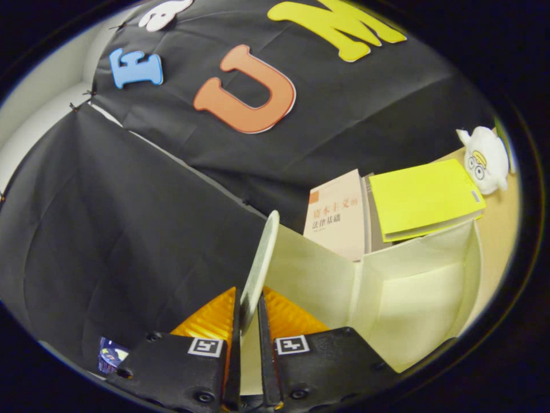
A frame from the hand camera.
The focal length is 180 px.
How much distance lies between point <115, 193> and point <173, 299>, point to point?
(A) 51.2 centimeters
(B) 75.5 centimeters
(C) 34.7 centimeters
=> (A) 51.2 centimeters
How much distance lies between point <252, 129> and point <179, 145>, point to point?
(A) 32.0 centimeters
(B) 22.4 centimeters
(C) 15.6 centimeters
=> (A) 32.0 centimeters
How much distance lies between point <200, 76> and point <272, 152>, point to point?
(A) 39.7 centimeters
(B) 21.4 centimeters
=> (A) 39.7 centimeters
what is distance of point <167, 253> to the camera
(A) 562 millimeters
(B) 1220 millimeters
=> (A) 562 millimeters
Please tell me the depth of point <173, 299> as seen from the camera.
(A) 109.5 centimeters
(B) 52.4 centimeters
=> (B) 52.4 centimeters
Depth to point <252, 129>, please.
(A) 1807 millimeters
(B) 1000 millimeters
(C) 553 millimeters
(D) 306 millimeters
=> (C) 553 millimeters
